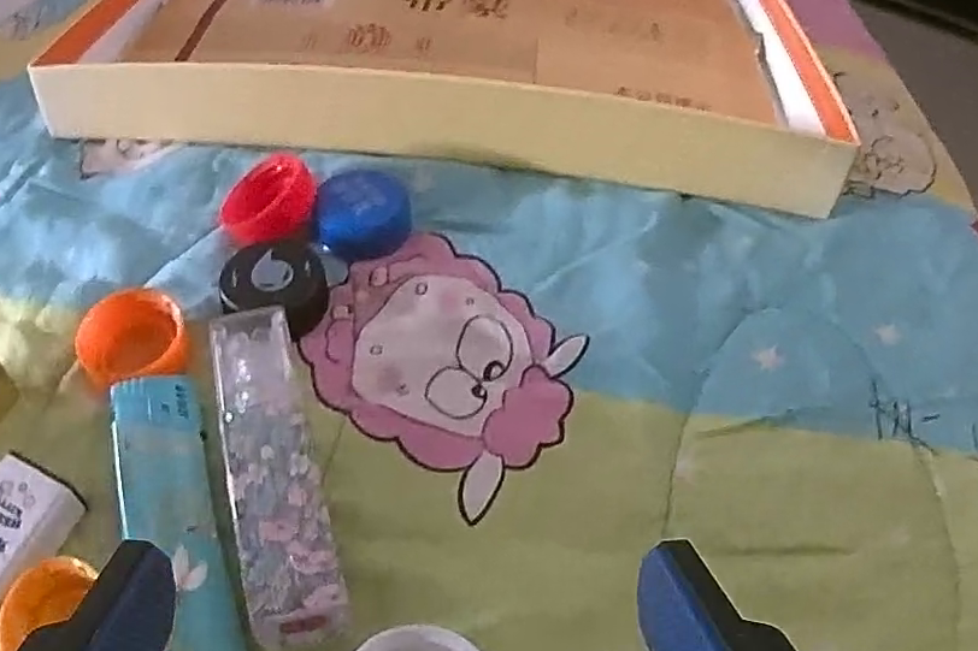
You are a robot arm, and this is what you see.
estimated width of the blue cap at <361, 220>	2.8 cm
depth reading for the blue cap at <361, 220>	21.1 cm
